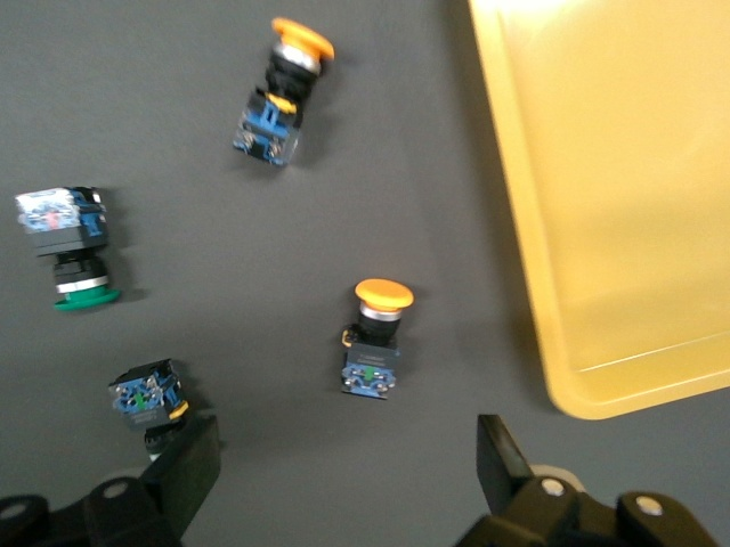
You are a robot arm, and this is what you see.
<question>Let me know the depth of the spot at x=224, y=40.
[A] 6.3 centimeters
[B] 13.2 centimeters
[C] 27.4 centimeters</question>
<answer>C</answer>
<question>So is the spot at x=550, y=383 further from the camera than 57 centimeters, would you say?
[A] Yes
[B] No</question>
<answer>B</answer>
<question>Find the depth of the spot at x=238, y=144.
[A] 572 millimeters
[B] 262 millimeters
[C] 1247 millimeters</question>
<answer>B</answer>
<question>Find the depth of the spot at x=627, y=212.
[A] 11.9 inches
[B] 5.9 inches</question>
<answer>A</answer>
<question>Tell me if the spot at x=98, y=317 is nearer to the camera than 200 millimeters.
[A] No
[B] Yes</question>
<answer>A</answer>
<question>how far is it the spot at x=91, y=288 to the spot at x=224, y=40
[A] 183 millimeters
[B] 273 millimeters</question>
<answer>A</answer>
